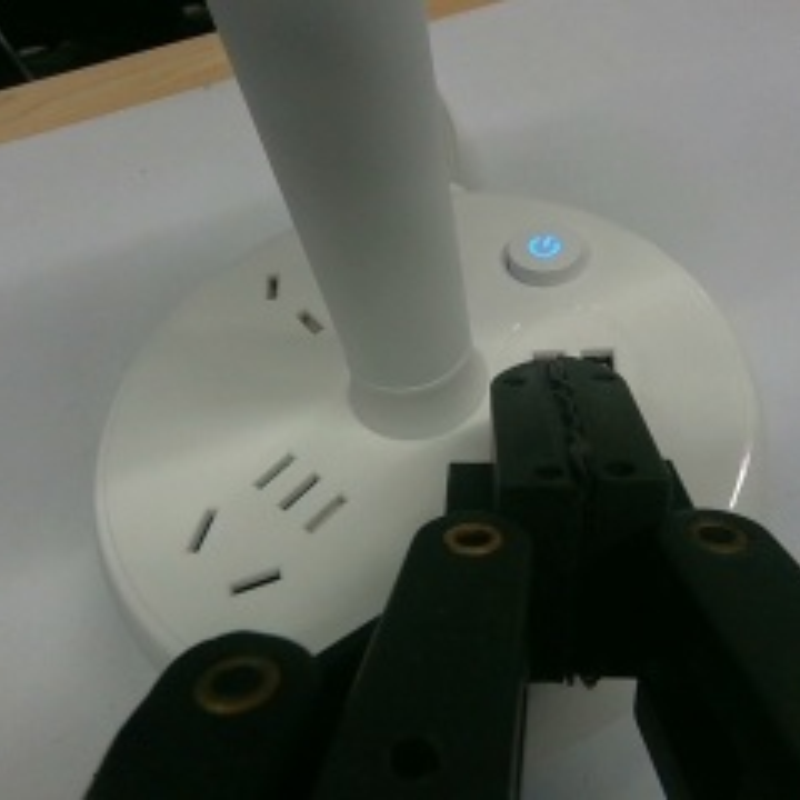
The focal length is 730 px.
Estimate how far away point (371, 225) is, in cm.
8.7
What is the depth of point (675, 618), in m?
0.068
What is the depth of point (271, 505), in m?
0.115
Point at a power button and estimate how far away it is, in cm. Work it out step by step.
Pixel: (545, 258)
Edge pixels: (505, 256), (585, 256)
Apparent size = 585 - 505 = 80 px
Actual size ≈ 1.6 cm
Depth = focal length × actual size / apparent size = 730 × 1.6 / 80 = 14.6 cm
